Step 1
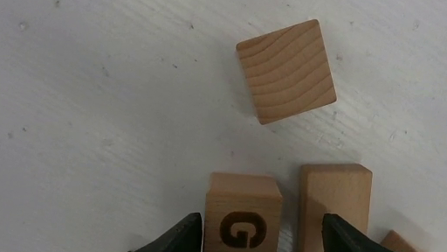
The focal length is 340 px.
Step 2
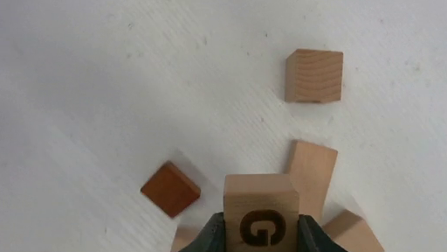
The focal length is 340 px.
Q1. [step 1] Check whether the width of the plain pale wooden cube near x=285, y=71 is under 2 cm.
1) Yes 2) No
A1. 2) No

